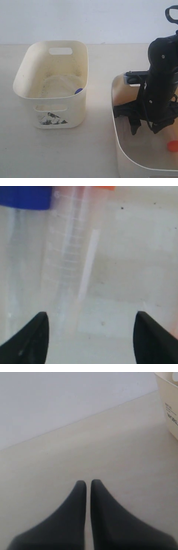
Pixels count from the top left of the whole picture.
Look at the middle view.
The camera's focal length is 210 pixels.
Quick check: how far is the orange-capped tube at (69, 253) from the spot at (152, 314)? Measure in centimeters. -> Roughly 7.1 centimeters in a straight line.
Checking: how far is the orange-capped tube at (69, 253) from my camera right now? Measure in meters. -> It's about 0.138 meters away.
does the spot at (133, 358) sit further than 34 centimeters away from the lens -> No.
